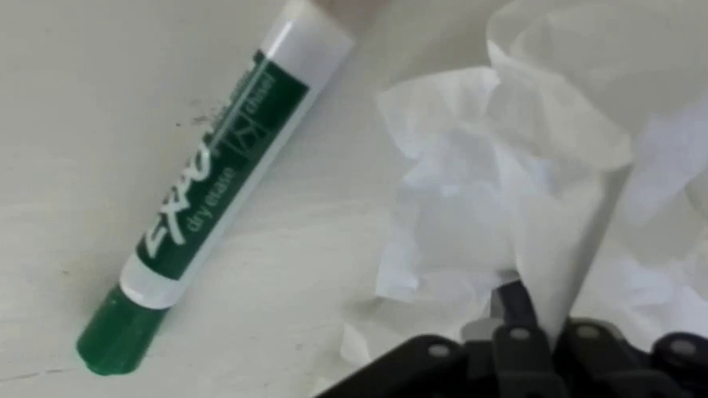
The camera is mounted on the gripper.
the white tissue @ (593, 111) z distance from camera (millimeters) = 143
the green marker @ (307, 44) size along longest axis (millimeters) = 116
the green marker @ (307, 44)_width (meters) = 0.017
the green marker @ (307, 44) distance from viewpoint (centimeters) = 14.4
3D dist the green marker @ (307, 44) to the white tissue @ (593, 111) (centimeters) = 7.2
